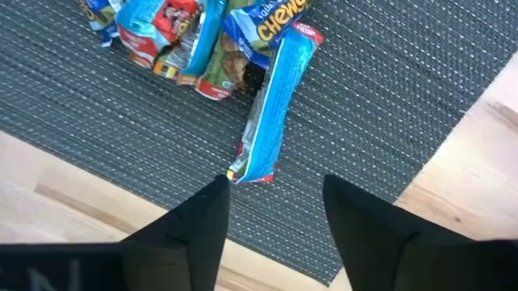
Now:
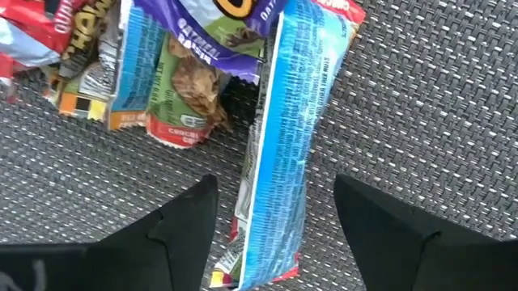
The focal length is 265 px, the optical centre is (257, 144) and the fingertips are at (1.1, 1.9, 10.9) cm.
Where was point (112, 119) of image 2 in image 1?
[179, 78]
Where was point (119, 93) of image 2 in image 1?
[189, 65]
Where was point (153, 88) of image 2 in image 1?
[209, 64]
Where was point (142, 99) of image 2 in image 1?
[199, 69]
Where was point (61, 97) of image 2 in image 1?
[155, 63]
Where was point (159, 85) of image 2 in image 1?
[214, 63]
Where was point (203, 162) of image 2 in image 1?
[224, 110]
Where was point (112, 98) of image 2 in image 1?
[184, 67]
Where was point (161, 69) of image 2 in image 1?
[215, 55]
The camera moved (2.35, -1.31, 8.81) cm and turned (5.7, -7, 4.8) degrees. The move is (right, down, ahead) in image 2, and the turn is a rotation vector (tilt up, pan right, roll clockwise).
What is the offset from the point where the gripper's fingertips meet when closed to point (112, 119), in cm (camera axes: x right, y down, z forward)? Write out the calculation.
Match in image 1: (179, 78)
Lens distortion: small
Without the rotation = (179, 78) rotated by (-5.7, 7, -4.8) degrees = (210, 112)
Parallax in x = 210 - 112 = 98 px
Pixels from centre = 210 - 257 = -47 px
Depth = (focal length · move right - pixels from centre · move ahead) / parallax = (265 · 2.35 - (-47) · 8.81) / 98 = (622.75 - (-414.07)) / 98 = 1036.82 / 98 = 10.6 cm
Right of the camera = (x - centre x) · depth / focal length = (112 - 257) · 10.6 / 265 = -5.8 cm
Down from the camera = (y - centre y) · depth / focal length = (119 - 144) · 10.6 / 265 = -1.0 cm
From the fingertips = (right, down, depth) - fingertips = (-5.8, -1.0, 10.6) - (1.1, 1.9, 10.9) = (-6.9, -2.9, -0.3) cm
Between the fingers? no
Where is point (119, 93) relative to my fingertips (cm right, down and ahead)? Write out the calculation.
Match in image 1: (189, 65)
Lens distortion: small
Without the rotation = (189, 65) rotated by (-5.7, 7, -4.8) degrees = (219, 99)
Parallax in x = 219 - 119 = 100 px
Pixels from centre = 219 - 257 = -38 px
Depth = (focal length · move right - pixels from centre · move ahead) / parallax = (265 · 2.35 - (-38) · 8.81) / 100 = (622.75 - (-334.78)) / 100 = 957.53 / 100 = 9.6 cm
Right of the camera = (x - centre x) · depth / focal length = (119 - 257) · 9.6 / 265 = -5.0 cm
Down from the camera = (y - centre y) · depth / focal length = (93 - 144) · 9.6 / 265 = -1.8 cm
From the fingertips = (right, down, depth) - fingertips = (-5.0, -1.8, 9.6) - (1.1, 1.9, 10.9) = (-6.1, -3.7, -1.3) cm
Between the fingers? no
